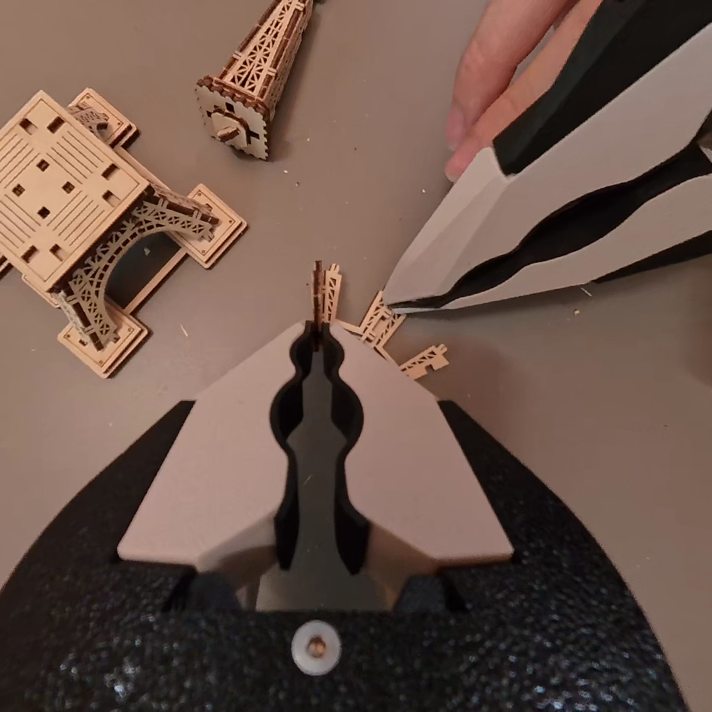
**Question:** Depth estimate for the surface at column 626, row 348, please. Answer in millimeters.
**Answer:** about 185 millimeters

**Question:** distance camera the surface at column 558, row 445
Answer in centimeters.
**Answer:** about 17.7 centimeters

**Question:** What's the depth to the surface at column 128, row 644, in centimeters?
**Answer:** about 4.6 centimeters

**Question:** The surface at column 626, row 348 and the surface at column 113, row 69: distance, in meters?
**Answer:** about 0.244 meters

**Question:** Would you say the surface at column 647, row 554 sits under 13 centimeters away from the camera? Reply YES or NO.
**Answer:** NO

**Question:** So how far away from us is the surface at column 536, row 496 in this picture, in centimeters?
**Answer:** about 7.7 centimeters

